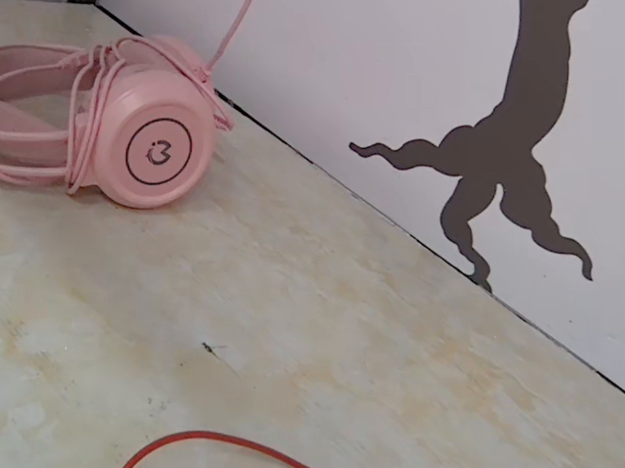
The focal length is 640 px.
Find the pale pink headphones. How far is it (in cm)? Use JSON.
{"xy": [123, 132], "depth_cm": 44.4}
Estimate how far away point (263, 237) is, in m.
0.522
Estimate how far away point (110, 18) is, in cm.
84.4
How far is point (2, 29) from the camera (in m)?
0.693
